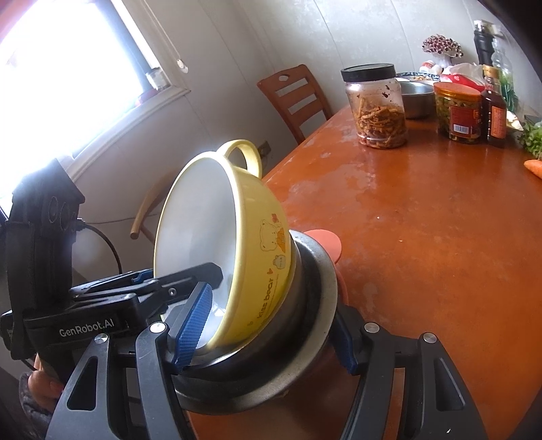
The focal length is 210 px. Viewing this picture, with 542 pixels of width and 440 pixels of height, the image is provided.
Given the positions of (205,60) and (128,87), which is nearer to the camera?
(128,87)

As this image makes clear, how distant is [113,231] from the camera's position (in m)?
0.721

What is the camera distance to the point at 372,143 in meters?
0.294

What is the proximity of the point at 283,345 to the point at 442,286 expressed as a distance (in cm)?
14.6

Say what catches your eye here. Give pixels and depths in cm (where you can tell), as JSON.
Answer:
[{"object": "black-lidded jar", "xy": [378, 108], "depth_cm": 24.3}, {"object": "orange plate", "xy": [325, 240]}, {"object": "yellow bowl", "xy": [264, 244], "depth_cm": 8.4}, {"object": "grey bowl", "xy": [322, 271], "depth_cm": 11.1}, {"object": "orange-lidded jar", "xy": [457, 112]}, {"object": "sauce bottle", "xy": [496, 115]}]

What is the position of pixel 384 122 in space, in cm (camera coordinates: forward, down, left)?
(25.4, -17.0, -18.1)

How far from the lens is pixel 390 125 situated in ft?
0.835

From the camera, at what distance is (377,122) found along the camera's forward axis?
25.9 centimetres

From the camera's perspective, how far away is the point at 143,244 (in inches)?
32.75

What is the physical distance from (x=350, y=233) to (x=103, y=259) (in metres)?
0.962

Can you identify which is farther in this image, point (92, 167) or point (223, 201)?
point (92, 167)

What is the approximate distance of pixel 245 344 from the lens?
3.24 inches

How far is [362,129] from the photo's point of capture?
292mm

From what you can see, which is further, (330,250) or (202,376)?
(330,250)

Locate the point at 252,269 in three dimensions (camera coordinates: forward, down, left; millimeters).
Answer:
(77, 14, 6)

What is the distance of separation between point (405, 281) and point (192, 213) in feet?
0.604

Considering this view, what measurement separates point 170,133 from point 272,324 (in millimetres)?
964

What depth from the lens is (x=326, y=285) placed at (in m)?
0.104
